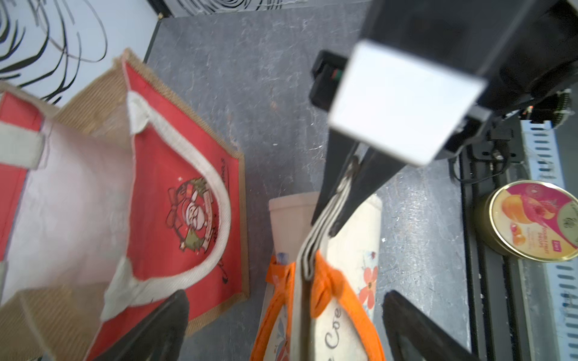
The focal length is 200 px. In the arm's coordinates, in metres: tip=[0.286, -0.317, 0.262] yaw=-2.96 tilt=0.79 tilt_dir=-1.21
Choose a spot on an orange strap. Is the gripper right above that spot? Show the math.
Orange strap: pixel (332, 286)
Spot straight below the gripper: (296, 285)
Error right in the picture ≈ 0.022 m
Error up in the picture ≈ 0.000 m
Picture right, in the arm's axes = (cos(yaw), sin(yaw)) = (cos(-2.96), sin(-2.96)) = (-0.984, -0.181)
Picture up, in the arm's axes = (-sin(yaw), cos(yaw)) = (0.181, -0.984)
Move = error right * picture right + error up * picture up = 0.022 * (-0.984, -0.181) + 0.000 * (0.181, -0.984) = (-0.022, -0.004) m
Target = tip + move = (0.286, -0.317) + (-0.022, -0.004) = (0.264, -0.321) m
Distance to move = sqrt((-0.022)^2 + (-0.004)^2) = 0.022 m
Lined up (within 0.02 m)? 0.022 >= 0.02, so no
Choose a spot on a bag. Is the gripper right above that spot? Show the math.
Bag: pixel (320, 306)
Spot straight below the gripper: (296, 285)
Error right in the picture ≈ 0.014 m
Error up in the picture ≈ -0.010 m
Picture right, in the arm's axes = (cos(yaw), sin(yaw)) = (cos(-2.96), sin(-2.96)) = (-0.984, -0.181)
Picture up, in the arm's axes = (-sin(yaw), cos(yaw)) = (0.181, -0.984)
Move = error right * picture right + error up * picture up = 0.014 * (-0.984, -0.181) + (-0.010) * (0.181, -0.984) = (-0.016, 0.007) m
Target = tip + move = (0.286, -0.317) + (-0.016, 0.007) = (0.270, -0.310) m
Distance to move = sqrt((-0.016)^2 + 0.007^2) = 0.017 m
Lined up (within 0.02 m)? 0.017 < 0.02, so yes
